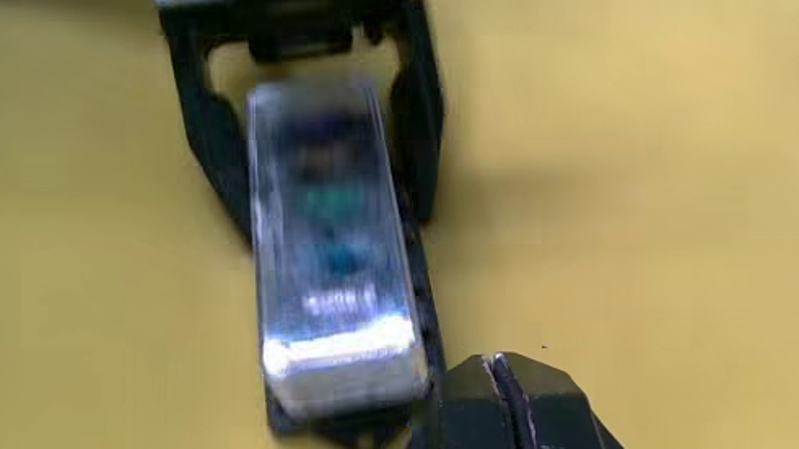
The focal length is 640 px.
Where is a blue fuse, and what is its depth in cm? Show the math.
Pixel: (342, 342)
Endpoints: (255, 257), (401, 231)
Size in the image = sqrt((401 - 255)^2 + (257 - 231)^2) = 148 px
Actual size: about 3.9 cm
Distance = focal length * actual size / size in the image = 640 * 3.9 / 148 = 16.9 cm
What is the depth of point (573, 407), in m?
0.074
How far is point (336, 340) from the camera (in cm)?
15.6
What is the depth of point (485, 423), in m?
0.072
